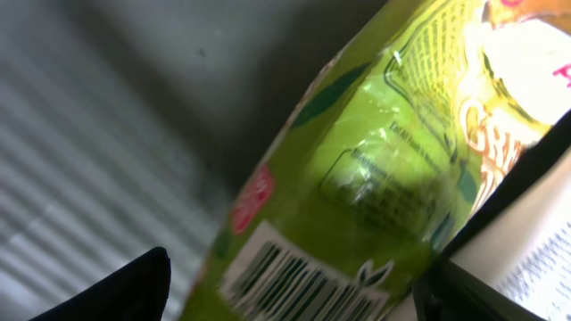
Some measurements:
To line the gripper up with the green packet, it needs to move 17 mm to the right.
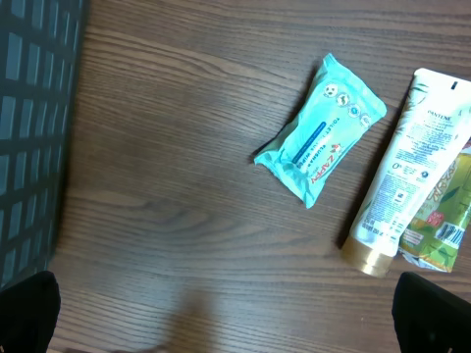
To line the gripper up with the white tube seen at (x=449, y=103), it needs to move 224 mm to the right.
